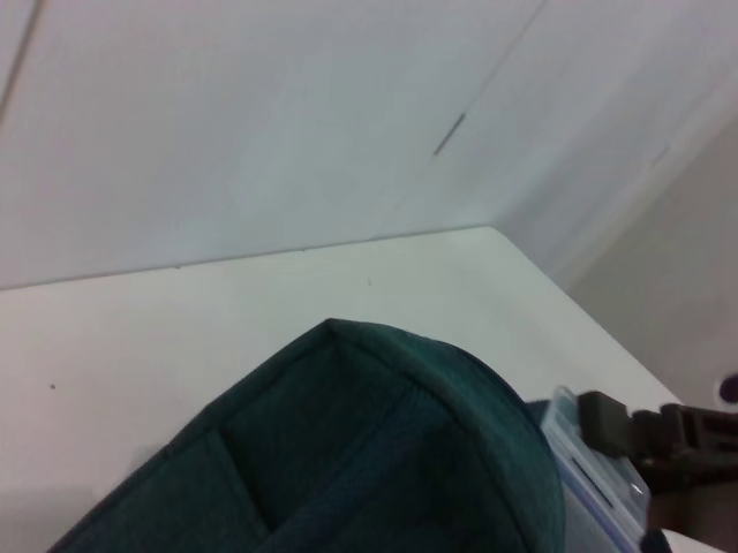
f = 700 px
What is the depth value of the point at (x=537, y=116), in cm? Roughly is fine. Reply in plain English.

Depth: 68 cm.

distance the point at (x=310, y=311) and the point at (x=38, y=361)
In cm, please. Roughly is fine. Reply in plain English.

roughly 21 cm

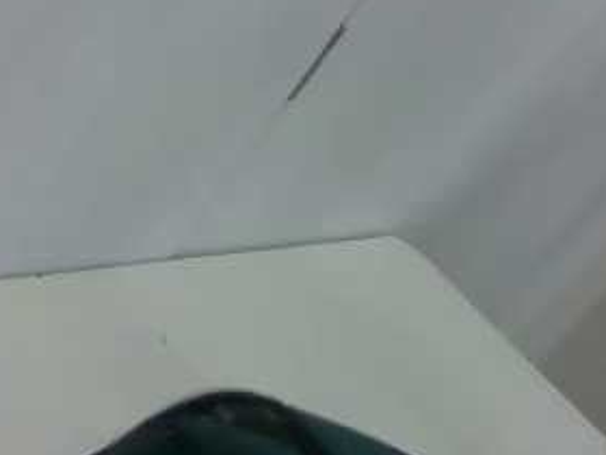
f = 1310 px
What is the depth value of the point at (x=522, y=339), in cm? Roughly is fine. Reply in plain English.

Depth: 149 cm.

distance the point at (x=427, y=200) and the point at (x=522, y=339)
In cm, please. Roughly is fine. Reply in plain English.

roughly 65 cm

